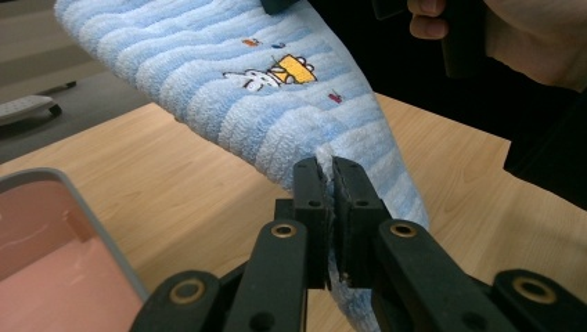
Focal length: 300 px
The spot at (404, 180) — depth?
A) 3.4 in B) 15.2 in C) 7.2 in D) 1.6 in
C) 7.2 in
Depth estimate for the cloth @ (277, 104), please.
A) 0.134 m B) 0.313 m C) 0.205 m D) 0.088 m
A) 0.134 m
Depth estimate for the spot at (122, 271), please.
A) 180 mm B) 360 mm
A) 180 mm
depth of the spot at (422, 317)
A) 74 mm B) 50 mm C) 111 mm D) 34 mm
B) 50 mm
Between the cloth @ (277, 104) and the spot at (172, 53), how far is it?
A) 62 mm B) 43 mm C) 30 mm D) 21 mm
A) 62 mm
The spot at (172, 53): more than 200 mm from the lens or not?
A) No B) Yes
A) No
